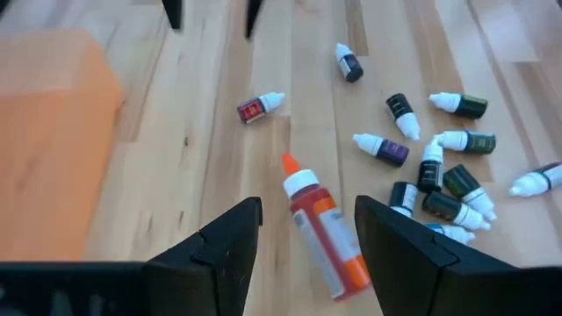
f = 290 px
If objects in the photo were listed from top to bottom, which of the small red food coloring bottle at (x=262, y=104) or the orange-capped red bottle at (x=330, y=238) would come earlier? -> The small red food coloring bottle
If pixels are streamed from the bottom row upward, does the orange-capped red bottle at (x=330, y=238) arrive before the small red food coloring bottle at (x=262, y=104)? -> Yes
